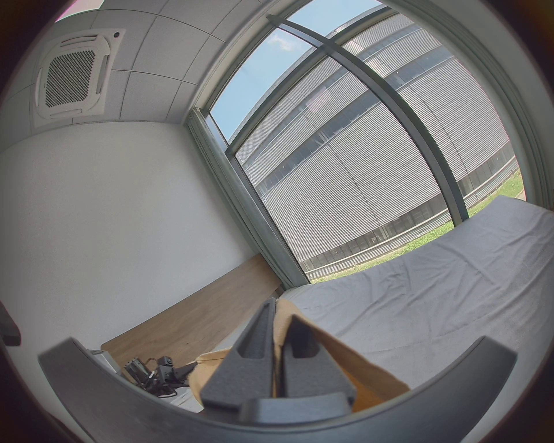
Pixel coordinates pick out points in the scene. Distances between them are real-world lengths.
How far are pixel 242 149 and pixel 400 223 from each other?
65.59 inches

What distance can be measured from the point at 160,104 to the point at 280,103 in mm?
1474

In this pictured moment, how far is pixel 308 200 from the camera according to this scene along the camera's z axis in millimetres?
1267

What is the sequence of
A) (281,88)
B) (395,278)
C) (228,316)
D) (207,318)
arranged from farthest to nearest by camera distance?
(281,88) > (228,316) > (207,318) > (395,278)

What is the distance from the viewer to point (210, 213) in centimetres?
141.4

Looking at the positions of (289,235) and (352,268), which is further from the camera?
(289,235)

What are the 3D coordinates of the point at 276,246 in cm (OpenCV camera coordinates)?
(-0.2, 22.5, 136.3)

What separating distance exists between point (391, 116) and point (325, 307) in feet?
4.536

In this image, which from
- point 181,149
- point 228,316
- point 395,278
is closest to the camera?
point 395,278

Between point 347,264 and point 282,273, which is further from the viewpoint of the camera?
point 282,273

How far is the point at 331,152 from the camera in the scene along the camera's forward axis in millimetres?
1067

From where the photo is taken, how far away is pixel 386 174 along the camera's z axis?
886 millimetres

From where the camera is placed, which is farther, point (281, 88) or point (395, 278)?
point (281, 88)

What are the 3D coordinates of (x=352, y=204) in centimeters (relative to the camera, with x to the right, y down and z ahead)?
(57.9, -12.8, 107.1)

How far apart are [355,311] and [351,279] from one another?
0.363 metres

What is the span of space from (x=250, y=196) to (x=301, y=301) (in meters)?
1.041

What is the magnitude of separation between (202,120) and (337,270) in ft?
7.363

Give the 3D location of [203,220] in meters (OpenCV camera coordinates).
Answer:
(-0.689, -0.008, 1.328)

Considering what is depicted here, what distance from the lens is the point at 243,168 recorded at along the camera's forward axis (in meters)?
1.624

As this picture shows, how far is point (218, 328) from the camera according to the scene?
872 mm

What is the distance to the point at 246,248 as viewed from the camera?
1517mm

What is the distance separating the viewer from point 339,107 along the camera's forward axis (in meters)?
0.936

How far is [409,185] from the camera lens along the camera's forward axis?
0.810m
